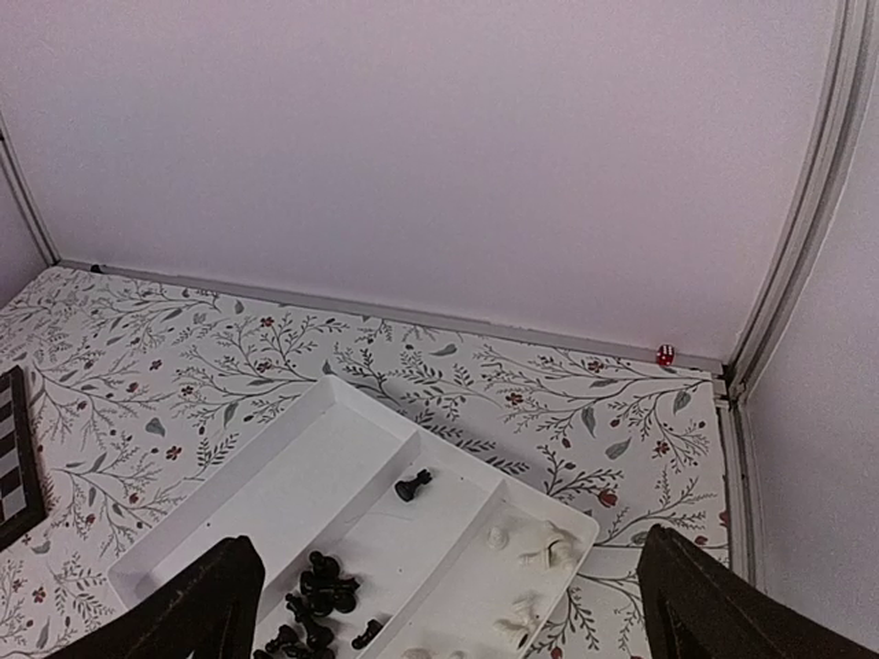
Q1. Measure the gap from the fingertips to the white compartmented tray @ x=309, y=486.
A1. 0.298 metres

